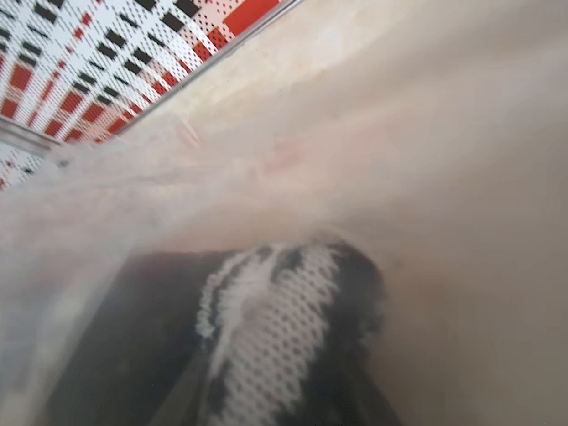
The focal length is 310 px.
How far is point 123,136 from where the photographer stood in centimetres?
51.5

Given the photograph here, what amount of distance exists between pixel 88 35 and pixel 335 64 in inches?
13.02

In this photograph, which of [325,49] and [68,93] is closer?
[325,49]

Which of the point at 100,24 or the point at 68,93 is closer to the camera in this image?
the point at 100,24

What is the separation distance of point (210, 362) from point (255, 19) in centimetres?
32.6

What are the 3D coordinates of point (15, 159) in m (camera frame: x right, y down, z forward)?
(-0.526, -0.097, 0.571)

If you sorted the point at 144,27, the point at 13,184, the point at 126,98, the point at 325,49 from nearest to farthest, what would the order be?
the point at 325,49
the point at 144,27
the point at 126,98
the point at 13,184

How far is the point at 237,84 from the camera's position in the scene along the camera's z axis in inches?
11.62

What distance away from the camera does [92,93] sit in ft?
1.494

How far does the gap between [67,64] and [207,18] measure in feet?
0.773

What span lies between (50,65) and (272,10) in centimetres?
33.6

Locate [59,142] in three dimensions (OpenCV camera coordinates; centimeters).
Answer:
(-46.1, -13.6, 60.1)

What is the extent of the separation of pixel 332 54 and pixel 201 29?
20.0 cm

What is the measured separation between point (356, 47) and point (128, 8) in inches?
10.73

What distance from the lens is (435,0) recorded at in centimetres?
16.7

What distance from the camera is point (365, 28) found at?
19.7cm

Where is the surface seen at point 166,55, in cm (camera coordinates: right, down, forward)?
(-14.9, -18.6, 37.4)

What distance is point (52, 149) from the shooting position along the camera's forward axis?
60.7 centimetres

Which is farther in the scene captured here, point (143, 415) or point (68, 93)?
point (68, 93)

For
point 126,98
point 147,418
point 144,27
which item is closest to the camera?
point 147,418

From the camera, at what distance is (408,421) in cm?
10.1

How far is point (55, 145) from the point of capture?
0.610 meters

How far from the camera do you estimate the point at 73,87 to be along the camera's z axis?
1.471 feet
